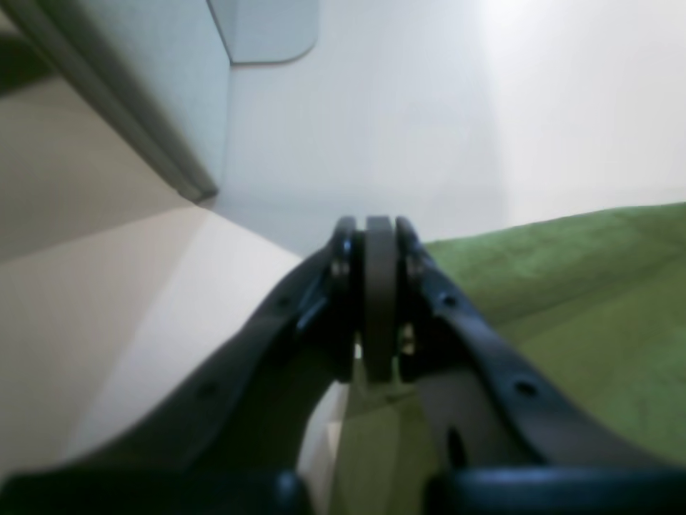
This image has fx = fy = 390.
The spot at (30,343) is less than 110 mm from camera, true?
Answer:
No.
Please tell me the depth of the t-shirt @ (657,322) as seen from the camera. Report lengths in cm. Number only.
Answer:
19.3
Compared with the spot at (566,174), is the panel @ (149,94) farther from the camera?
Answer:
No.
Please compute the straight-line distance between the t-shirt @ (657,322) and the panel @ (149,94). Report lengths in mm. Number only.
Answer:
266
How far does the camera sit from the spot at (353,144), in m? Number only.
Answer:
0.250
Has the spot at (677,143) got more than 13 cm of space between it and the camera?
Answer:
Yes.
